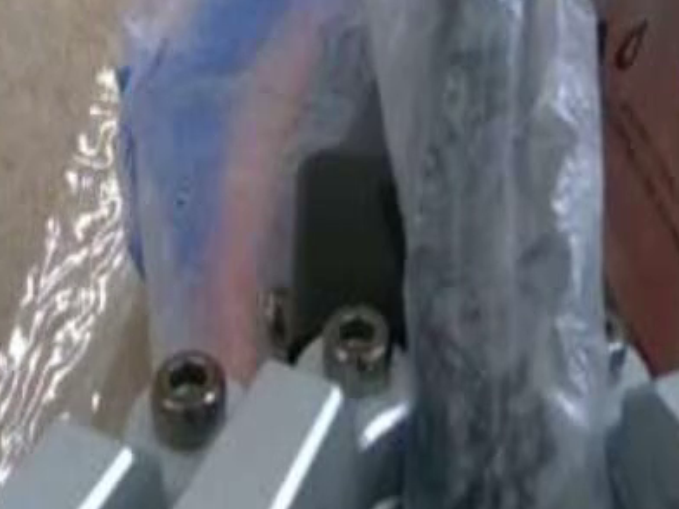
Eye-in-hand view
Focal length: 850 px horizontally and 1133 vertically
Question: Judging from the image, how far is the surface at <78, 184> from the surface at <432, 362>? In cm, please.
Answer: ~29 centimetres

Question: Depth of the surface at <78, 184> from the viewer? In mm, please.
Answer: ~356 millimetres

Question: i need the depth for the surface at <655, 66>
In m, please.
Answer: ~0.23 metres

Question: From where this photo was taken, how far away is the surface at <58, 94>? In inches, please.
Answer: ~14 inches

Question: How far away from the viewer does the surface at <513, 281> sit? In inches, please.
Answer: ~4 inches

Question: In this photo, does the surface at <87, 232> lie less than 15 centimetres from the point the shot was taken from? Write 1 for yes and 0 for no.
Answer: 0

